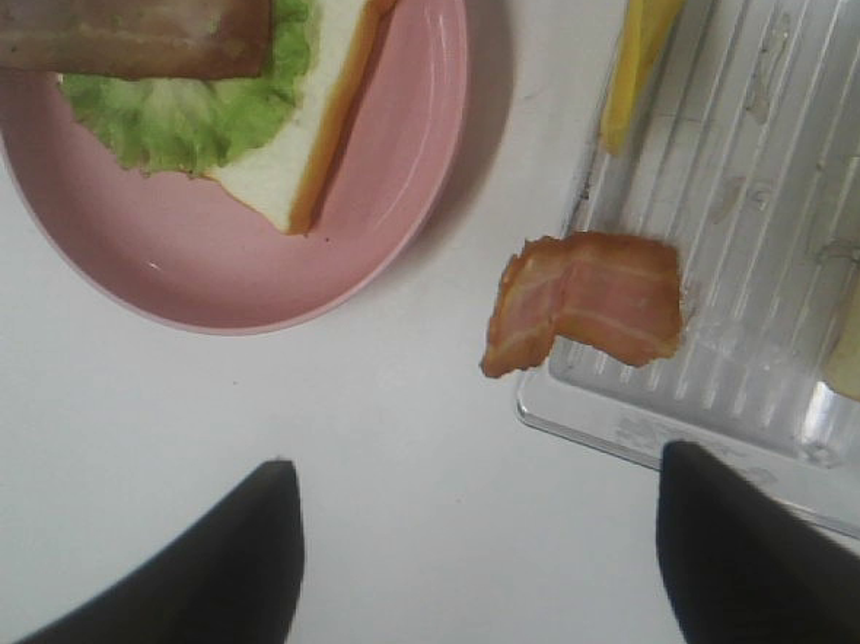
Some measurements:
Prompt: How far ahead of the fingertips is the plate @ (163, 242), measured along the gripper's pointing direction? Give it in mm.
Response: 218 mm

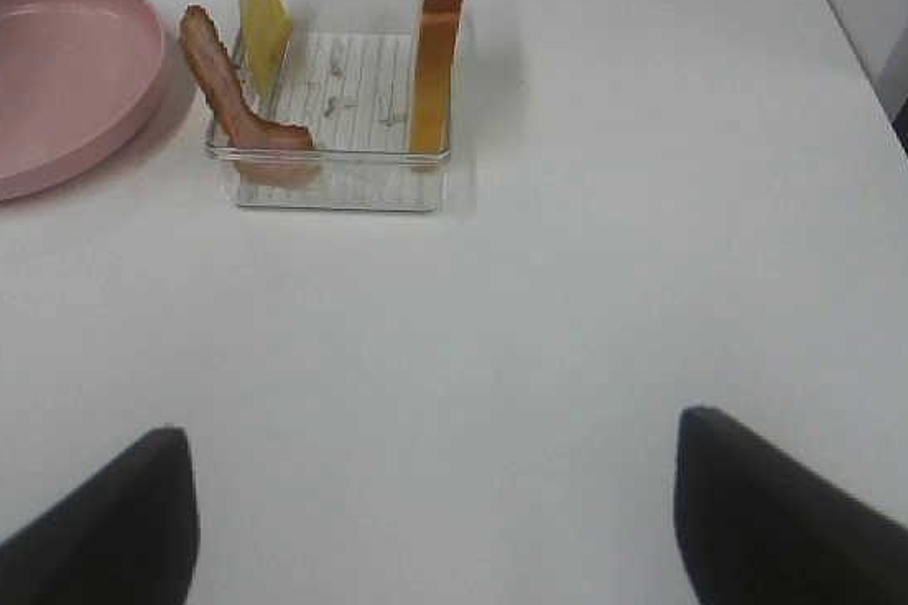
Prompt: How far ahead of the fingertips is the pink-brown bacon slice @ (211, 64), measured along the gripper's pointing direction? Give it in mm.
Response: 351 mm

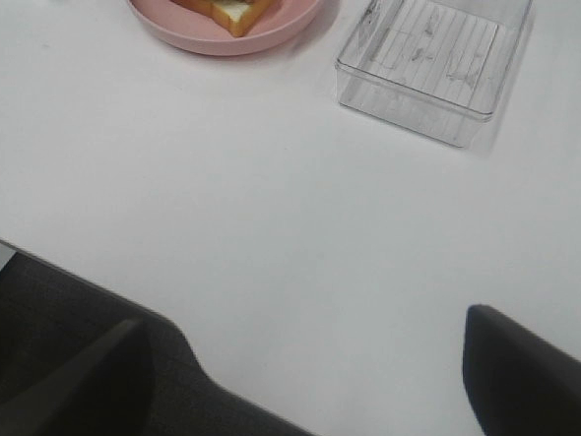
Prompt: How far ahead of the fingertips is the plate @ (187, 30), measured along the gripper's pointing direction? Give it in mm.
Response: 407 mm

